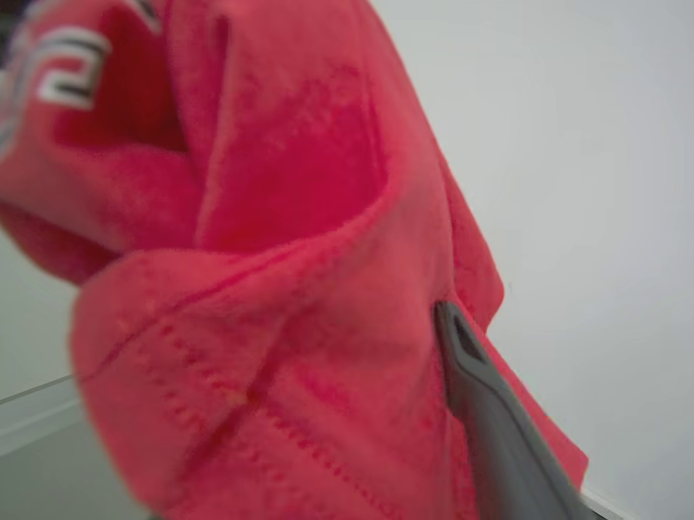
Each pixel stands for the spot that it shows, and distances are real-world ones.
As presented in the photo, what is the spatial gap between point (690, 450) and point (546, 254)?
0.300 m

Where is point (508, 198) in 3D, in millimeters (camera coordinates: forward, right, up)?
(437, 204, 78)

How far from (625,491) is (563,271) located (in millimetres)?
309

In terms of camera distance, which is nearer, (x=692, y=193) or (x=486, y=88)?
(x=692, y=193)

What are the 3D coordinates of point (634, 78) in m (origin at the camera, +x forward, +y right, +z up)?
(0.381, 0.329, 0.211)

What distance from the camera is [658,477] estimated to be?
37.9cm

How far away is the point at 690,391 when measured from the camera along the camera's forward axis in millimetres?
359

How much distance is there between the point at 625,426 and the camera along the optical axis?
1.289 ft

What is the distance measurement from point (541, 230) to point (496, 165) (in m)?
0.100

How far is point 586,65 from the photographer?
1.317 ft

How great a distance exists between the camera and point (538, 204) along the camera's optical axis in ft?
1.390

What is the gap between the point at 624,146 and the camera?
1.255 feet

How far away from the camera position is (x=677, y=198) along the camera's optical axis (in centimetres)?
35.7

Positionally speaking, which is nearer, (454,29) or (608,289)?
(608,289)

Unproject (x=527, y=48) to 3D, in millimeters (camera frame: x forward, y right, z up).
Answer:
(428, 221, 262)

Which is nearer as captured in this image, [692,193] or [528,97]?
[692,193]

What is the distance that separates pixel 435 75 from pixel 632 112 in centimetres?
23.9

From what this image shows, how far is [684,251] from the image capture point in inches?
13.99

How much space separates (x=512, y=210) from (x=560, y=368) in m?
0.213

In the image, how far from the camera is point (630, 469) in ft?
1.292

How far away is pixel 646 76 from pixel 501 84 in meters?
0.161
